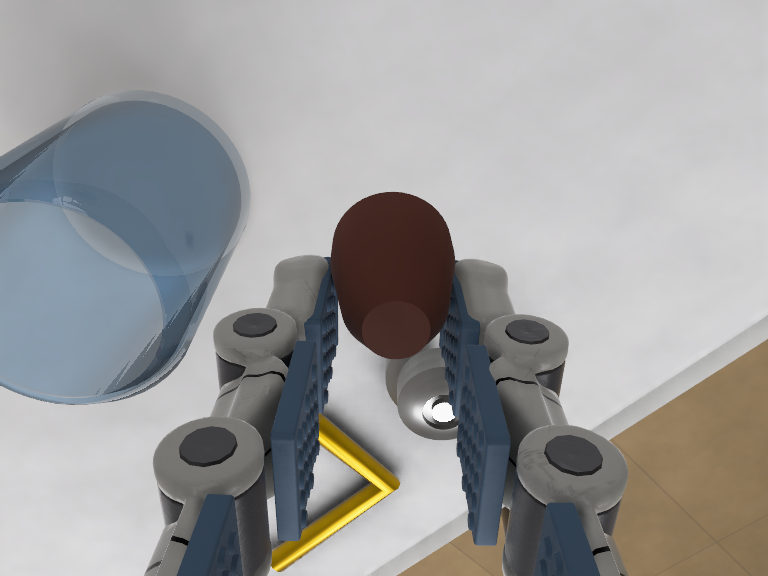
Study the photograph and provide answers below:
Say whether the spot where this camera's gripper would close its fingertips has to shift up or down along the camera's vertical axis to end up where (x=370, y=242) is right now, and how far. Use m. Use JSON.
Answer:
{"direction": "up", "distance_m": 0.020}

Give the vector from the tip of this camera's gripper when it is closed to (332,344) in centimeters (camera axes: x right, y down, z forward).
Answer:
(-1.3, 0.1, 1.2)

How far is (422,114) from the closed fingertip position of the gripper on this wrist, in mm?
135

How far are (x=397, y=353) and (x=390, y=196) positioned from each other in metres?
0.036

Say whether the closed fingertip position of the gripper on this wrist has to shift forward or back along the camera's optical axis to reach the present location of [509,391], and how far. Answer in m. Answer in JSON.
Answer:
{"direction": "back", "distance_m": 0.031}

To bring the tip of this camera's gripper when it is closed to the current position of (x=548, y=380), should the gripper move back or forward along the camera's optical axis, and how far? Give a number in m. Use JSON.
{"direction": "back", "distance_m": 0.020}

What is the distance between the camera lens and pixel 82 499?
0.345 m

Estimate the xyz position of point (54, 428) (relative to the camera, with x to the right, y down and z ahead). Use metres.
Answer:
(-0.156, 0.066, 0.323)

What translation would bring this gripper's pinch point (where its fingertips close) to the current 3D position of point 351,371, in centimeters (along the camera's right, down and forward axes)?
(-1.6, 2.6, 16.7)

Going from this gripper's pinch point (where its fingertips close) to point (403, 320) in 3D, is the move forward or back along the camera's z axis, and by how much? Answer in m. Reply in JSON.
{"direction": "back", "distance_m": 0.021}

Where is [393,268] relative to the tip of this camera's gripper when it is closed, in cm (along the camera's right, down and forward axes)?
(0.1, -1.5, -1.9)

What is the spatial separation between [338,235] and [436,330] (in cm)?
3.0

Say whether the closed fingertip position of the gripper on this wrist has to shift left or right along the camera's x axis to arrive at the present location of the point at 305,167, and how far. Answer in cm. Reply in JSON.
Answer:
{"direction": "left", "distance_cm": 3.1}

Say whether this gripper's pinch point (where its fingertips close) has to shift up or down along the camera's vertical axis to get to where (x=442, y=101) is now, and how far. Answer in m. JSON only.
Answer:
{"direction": "up", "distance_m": 0.080}

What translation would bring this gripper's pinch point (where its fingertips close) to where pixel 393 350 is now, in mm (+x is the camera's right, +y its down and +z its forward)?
(1, -1, -18)

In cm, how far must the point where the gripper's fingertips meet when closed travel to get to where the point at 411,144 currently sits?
13.5

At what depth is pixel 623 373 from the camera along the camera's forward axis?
306 mm

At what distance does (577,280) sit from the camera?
11.16 inches

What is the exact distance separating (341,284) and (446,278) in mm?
20

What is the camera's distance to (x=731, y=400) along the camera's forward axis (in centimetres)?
138.7
